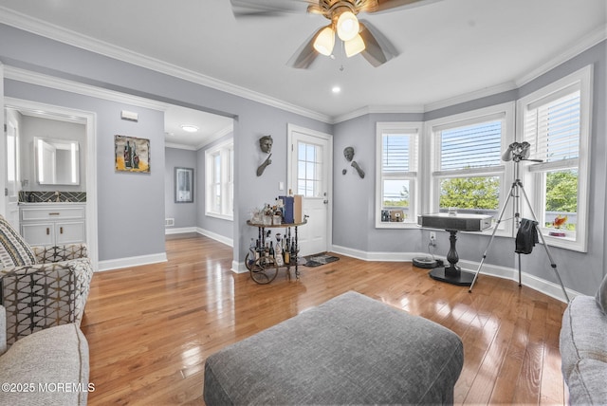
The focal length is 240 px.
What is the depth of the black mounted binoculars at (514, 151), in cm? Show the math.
Edge pixels: (503, 153), (529, 153)
Actual size ≈ 28.6 cm
Apparent size = 529 - 503 = 26 px
Distance = focal length * actual size / apparent size = 240 * 28.6 / 26 = 264.0 cm
